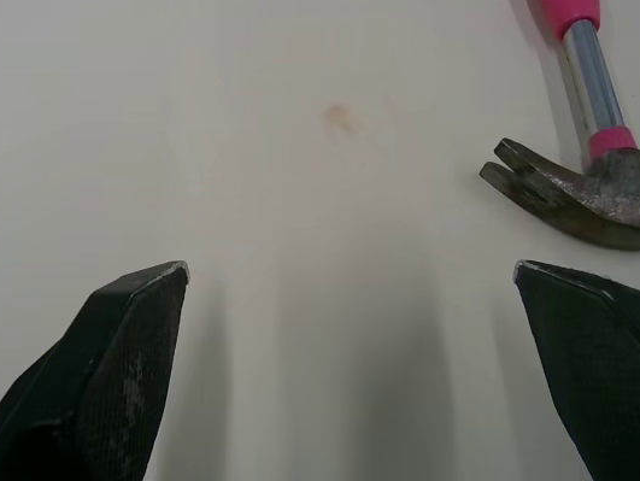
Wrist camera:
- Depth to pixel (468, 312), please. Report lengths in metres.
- About 0.129 metres.
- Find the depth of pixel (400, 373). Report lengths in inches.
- About 4.8 inches.
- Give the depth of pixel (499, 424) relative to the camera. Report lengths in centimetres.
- About 11.8 centimetres.
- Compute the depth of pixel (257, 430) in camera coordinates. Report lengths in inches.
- About 4.5 inches.
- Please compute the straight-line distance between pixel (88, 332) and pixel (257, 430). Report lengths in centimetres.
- About 6.1 centimetres.
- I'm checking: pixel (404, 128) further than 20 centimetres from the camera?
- Nope.
